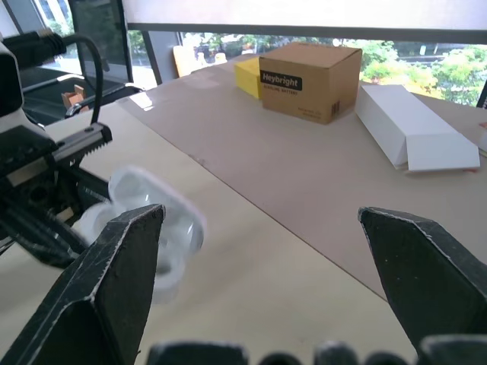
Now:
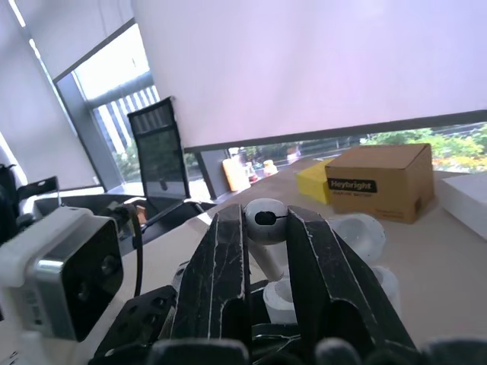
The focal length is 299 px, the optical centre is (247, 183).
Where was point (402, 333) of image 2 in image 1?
on the gripper
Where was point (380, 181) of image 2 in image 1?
[306, 79]
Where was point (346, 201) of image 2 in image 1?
[273, 97]
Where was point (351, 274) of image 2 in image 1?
on the gripper
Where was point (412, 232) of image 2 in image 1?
[322, 132]
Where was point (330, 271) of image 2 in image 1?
on the gripper
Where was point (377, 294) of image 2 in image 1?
on the gripper
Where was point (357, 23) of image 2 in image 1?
out of view
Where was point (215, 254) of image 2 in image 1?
on the gripper
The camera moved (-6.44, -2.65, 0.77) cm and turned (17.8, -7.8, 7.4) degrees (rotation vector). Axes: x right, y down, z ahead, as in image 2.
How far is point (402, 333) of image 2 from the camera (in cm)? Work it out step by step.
In image 1: it moves with the camera, so can't triangulate
Depth by eye ≈ 5.7 cm
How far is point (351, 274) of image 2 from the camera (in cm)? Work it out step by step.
In image 1: it moves with the camera, so can't triangulate
Depth by eye ≈ 6.4 cm
